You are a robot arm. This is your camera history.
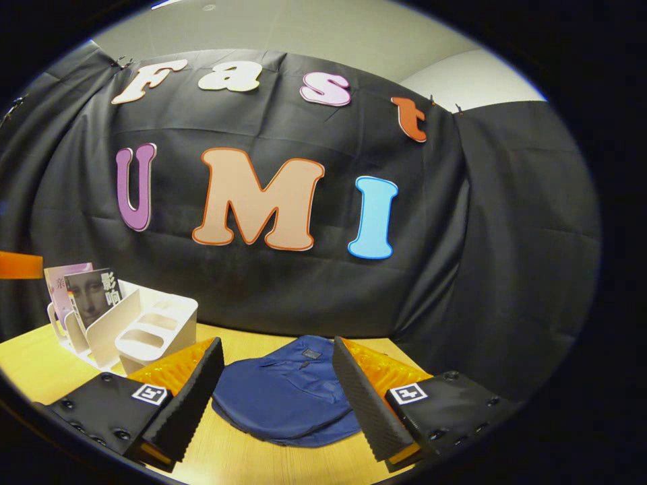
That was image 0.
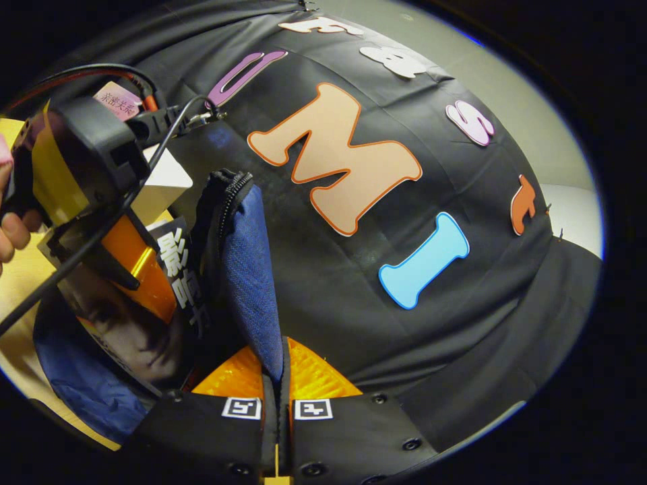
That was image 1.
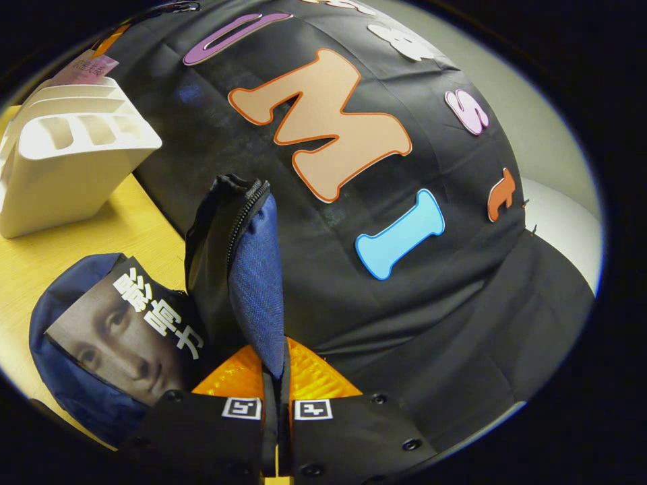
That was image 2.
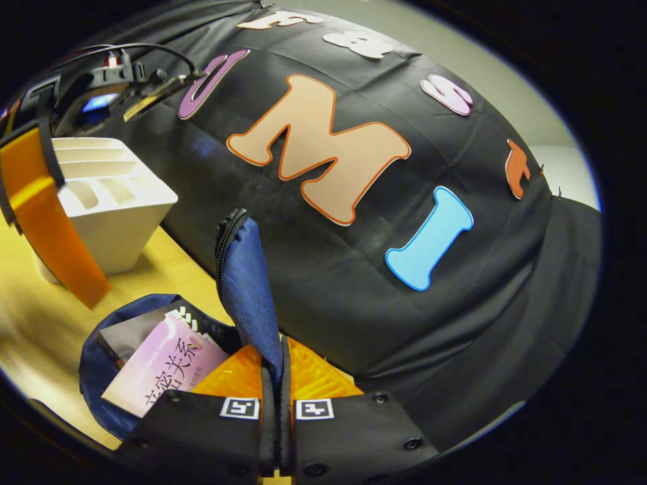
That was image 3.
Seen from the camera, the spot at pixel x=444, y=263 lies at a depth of 53.6 cm.
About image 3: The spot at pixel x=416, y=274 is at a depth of 53.5 cm.
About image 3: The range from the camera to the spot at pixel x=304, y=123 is 43.1 cm.
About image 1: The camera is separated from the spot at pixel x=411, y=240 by 52.6 cm.
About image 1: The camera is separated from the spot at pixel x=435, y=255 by 53.6 cm.
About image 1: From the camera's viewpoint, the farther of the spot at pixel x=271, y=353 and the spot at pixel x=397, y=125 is the spot at pixel x=397, y=125.
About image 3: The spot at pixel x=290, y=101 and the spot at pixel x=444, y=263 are 61.7 cm apart.
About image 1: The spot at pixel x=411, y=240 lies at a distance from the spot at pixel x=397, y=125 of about 33.7 cm.
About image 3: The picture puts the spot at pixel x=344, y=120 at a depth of 42.8 cm.
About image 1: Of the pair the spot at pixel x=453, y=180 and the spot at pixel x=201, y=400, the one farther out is the spot at pixel x=453, y=180.
